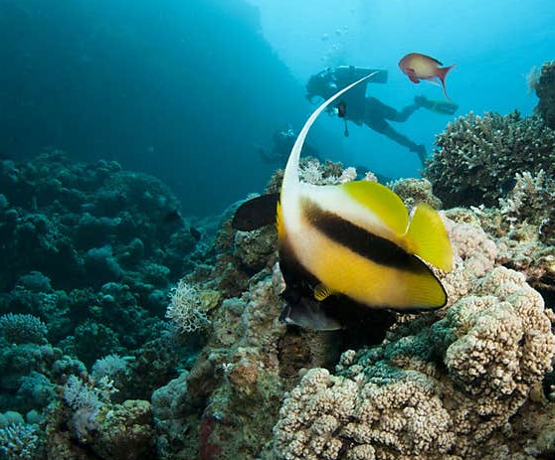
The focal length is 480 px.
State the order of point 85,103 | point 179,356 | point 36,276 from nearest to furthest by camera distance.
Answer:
point 179,356, point 36,276, point 85,103

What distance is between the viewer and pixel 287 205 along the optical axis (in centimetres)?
111

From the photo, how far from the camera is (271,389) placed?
307 centimetres

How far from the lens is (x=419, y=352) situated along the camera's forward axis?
2.44 metres

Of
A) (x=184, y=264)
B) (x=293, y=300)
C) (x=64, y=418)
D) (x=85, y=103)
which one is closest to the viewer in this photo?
(x=293, y=300)

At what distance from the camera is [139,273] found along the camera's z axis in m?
13.0

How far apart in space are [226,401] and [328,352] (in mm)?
761

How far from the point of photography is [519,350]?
209 centimetres

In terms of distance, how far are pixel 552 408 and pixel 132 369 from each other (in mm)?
3542

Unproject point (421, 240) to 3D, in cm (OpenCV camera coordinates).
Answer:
(33, 3, 111)

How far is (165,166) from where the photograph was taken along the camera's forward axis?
39511 mm

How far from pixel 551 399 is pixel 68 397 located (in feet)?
10.2

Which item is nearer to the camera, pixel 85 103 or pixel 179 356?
pixel 179 356

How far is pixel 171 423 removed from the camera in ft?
12.3

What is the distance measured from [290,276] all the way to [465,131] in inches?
211

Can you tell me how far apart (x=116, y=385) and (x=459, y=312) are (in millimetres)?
3361

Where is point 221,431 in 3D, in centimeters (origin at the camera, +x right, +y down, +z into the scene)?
(-37, 133, 312)

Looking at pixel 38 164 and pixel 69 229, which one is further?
pixel 38 164

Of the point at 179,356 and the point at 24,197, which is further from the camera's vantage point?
the point at 24,197

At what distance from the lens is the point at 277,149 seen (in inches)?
1066

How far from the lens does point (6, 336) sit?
8.34 m

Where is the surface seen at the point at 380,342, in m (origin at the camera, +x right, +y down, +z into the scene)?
(0.65, 0.71, 3.00)

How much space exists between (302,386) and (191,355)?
9.76ft
